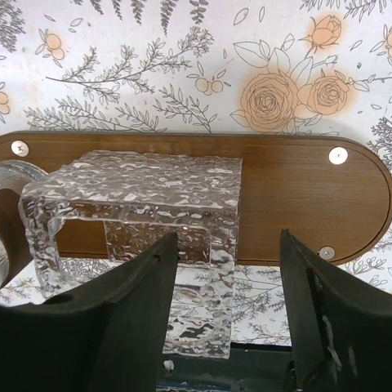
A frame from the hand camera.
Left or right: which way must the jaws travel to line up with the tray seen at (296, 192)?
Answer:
right
